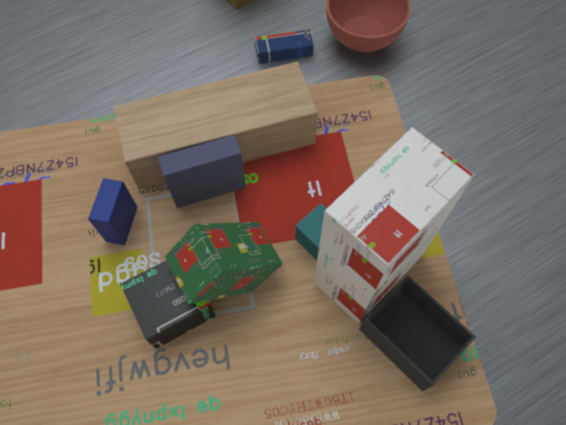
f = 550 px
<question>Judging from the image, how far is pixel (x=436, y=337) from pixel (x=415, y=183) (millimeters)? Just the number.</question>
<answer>184</answer>
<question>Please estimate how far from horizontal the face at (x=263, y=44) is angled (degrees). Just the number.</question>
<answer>0</answer>
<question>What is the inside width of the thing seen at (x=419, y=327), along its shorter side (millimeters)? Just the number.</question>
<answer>53</answer>
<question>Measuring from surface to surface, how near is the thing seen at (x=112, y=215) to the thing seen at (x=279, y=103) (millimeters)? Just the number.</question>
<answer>20</answer>
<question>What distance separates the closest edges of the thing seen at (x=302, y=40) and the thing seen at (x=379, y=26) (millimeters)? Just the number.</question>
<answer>22</answer>
